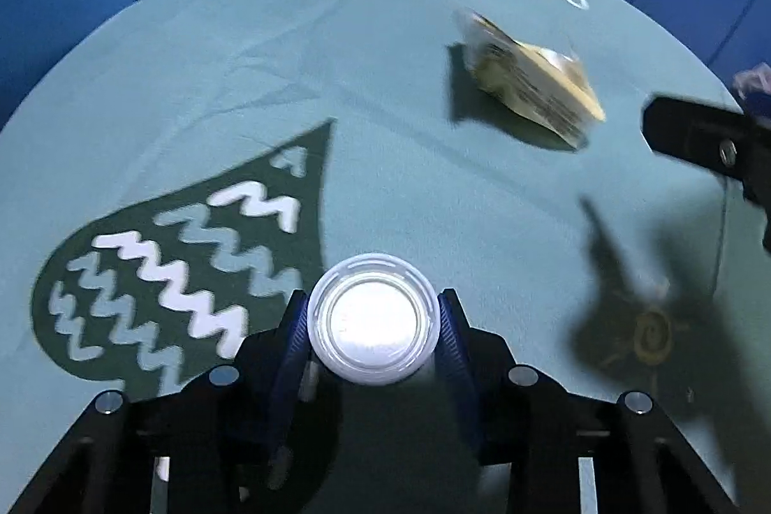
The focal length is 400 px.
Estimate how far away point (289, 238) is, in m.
0.142
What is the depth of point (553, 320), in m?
0.127
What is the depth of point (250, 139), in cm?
16.2
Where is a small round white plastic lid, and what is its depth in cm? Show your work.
Location: (374, 327)
Opposite edges: (373, 253), (373, 386)
Span in pixels = 386 - 253 = 133 px
Actual span ≈ 4.1 cm
Distance from the camera = focal length × actual span / span in pixels = 400 × 4.1 / 133 = 12.3 cm
